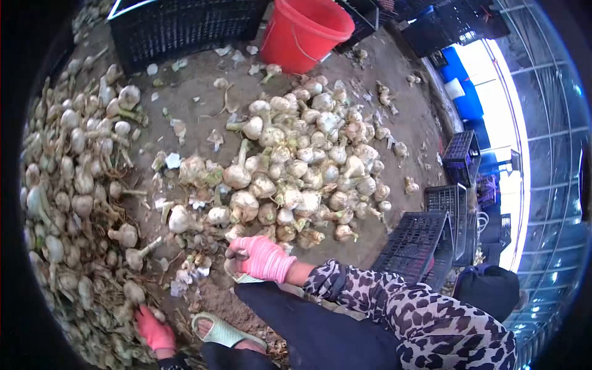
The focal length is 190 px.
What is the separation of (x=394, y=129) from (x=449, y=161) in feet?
2.723

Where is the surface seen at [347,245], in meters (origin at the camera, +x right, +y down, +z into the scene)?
(0.143, 0.221, 0.627)

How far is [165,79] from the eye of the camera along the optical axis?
0.356 m

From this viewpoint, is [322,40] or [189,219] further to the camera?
[322,40]

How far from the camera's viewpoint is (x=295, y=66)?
570mm

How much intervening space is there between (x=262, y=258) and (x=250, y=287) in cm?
7.9

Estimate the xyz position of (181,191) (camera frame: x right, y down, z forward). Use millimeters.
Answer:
(-297, 22, 376)

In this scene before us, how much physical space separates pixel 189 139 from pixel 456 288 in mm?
1796

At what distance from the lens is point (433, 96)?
1424 mm

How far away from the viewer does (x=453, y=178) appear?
1.305 meters

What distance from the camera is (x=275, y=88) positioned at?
54.4 centimetres

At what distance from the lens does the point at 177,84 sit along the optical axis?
0.375 meters

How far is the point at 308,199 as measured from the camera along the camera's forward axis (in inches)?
17.82

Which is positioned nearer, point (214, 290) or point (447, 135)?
point (214, 290)

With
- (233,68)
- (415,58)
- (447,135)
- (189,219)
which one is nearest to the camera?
(189,219)

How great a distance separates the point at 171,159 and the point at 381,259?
78.1 centimetres

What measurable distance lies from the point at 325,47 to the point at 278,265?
57.6cm

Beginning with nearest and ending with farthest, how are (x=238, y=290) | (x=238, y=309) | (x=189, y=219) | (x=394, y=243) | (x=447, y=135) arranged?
(x=238, y=290), (x=189, y=219), (x=238, y=309), (x=394, y=243), (x=447, y=135)

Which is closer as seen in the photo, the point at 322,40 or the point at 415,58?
the point at 322,40

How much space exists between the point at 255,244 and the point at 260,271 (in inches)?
1.75

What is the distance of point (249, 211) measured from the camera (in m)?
0.392

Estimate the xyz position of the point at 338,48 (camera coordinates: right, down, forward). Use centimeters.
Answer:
(14.9, -62.5, 71.7)

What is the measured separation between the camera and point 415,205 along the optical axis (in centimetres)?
91.4
